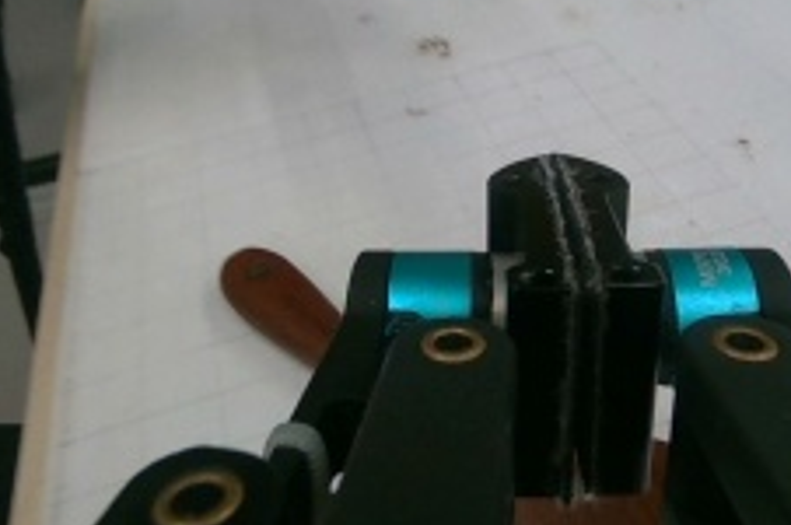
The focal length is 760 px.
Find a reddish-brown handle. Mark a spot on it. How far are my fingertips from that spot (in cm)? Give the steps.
Where the fingertips would meet: at (532, 239), depth: about 11.2 cm
Reddish-brown handle: at (274, 295), depth: about 24.1 cm
Forward = object depth - fingertip depth = 24.1 - 11.2 = 12.9 cm
Right of the fingertips: about -7.1 cm
Down from the fingertips: about 2.5 cm
Distance = sqrt(forward^2 + right^2 + down^2) = sqrt(12.9^2 + (-7.1)^2 + 2.5^2) = 14.9 cm
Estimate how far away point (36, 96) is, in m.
1.738
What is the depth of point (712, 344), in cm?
6.7
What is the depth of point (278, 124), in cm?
33.9
